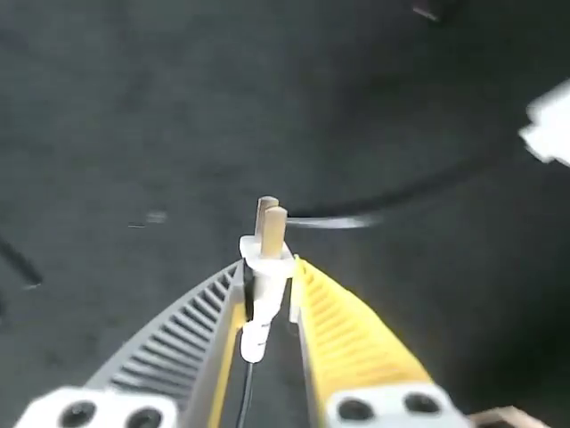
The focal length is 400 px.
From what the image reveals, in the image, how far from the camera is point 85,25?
201mm

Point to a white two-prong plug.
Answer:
(265,258)

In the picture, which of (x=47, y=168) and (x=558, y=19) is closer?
(x=558, y=19)

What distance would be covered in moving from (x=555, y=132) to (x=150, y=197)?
197mm

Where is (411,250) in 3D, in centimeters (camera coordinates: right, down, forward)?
(7.0, 2.1, 20.9)

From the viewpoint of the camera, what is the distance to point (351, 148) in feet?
0.655

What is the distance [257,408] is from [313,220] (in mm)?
123

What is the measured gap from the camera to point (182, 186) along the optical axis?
0.215m

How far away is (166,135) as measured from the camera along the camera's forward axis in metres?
0.209

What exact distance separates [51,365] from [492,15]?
1.013 feet

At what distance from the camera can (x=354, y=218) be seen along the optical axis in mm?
208

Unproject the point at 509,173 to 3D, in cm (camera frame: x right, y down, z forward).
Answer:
(11.2, -1.7, 19.4)

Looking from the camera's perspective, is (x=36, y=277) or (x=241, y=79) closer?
(x=241, y=79)

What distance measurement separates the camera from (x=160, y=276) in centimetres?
23.0

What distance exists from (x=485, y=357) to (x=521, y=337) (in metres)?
0.021

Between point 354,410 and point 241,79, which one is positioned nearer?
point 354,410

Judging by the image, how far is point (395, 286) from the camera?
21.5cm

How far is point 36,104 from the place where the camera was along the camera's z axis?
0.704 ft
